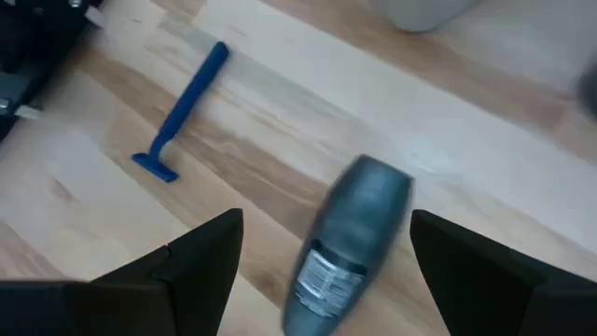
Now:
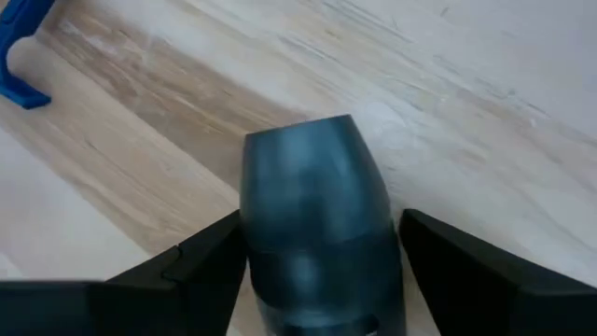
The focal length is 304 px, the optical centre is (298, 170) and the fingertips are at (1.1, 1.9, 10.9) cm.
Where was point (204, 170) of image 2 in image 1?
[274, 221]
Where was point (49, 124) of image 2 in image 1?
[180, 193]
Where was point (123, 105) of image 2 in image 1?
[224, 181]
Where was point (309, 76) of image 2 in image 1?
[336, 165]
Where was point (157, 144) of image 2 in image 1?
[244, 204]
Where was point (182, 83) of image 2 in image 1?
[259, 166]
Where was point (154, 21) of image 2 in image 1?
[242, 129]
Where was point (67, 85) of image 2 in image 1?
[191, 169]
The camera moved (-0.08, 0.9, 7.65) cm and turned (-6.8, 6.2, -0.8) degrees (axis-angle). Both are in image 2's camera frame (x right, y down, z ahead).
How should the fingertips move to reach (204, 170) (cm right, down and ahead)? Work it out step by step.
Match in image 1: (274, 221)
Lens distortion: small
With the camera's turn undone = (274, 221) rotated by (6.8, -6.2, 0.8) degrees = (241, 184)
Parallax in x = 241 − 204 = 37 px
Pixels from centre = 241 − 298 = -57 px
Depth = (focal length × move right − pixels from centre × move ahead) ÷ parallax = (304 × (-0.08) − (-57) × 7.65) ÷ 37 = (-24.32 − (-436.05)) ÷ 37 = 411.73 ÷ 37 = 11.1 cm
Right of the camera = (x − centre x) × depth ÷ focal length = (204 − 298) × 11.1 ÷ 304 = -3.4 cm
Down from the camera = (y − centre y) × depth ÷ focal length = (170 − 170) × 11.1 ÷ 304 = 0.0 cm
From the fingertips = (right, down, depth) − fingertips = (-3.4, 0.0, 11.1) − (1.1, 1.9, 10.9) = (-4.5, -1.9, 0.2) cm
Would closing now pinch that exact spot? maybe
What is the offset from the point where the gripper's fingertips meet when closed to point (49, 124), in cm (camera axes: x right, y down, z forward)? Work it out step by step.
Match in image 1: (180, 193)
Lens distortion: small
With the camera's turn undone = (180, 193) rotated by (6.8, -6.2, 0.8) degrees = (140, 155)
Parallax in x = 140 − 49 = 91 px
Pixels from centre = 140 − 298 = -158 px
Depth = (focal length × move right − pixels from centre × move ahead) ÷ parallax = (304 × (-0.08) − (-158) × 7.65) ÷ 91 = (-24.32 − (-1208.7)) ÷ 91 = 1184.38 ÷ 91 = 13.0 cm
Right of the camera ≈ -10.8 cm
Down from the camera ≈ -2.0 cm
From the fingertips = (right, down, depth) − fingertips = (-10.8, -2.0, 13.0) − (1.1, 1.9, 10.9) = (-11.9, -3.9, 2.1) cm
Would closing now pinch that exact spot? no
